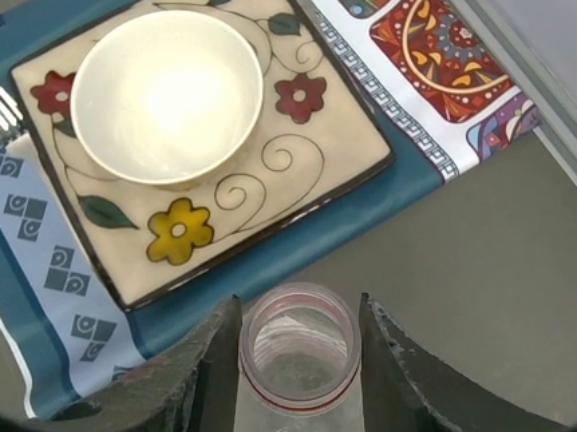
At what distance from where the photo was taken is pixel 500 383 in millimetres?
327

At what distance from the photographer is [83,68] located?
330 millimetres

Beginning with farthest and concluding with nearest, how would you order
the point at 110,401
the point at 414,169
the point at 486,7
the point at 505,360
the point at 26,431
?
the point at 486,7 > the point at 414,169 > the point at 505,360 > the point at 110,401 > the point at 26,431

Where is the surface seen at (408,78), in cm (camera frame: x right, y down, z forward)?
(9.1, -10.3, 39.3)

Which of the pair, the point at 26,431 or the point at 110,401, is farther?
the point at 110,401

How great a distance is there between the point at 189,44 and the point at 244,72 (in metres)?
0.044

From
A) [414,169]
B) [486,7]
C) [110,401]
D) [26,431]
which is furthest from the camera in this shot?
[486,7]

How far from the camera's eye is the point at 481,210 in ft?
1.188

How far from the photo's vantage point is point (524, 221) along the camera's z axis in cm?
35.8

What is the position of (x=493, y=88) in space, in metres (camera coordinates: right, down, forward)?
(0.148, -0.092, 0.374)

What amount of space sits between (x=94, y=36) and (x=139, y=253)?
176 millimetres

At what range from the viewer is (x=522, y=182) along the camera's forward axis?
0.366 m

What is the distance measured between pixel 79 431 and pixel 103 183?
329 mm

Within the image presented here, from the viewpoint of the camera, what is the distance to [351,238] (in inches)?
14.08

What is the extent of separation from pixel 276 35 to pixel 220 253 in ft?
0.556

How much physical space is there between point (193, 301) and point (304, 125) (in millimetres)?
145

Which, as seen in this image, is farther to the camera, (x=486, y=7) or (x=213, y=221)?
(x=486, y=7)

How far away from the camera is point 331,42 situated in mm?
408

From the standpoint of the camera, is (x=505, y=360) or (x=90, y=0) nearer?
(x=505, y=360)

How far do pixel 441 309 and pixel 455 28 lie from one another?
0.687 feet

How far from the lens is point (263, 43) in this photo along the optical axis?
1.299 ft

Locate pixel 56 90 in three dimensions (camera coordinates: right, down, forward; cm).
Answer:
(-16.9, -9.2, 39.6)

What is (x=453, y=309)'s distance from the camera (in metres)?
0.343
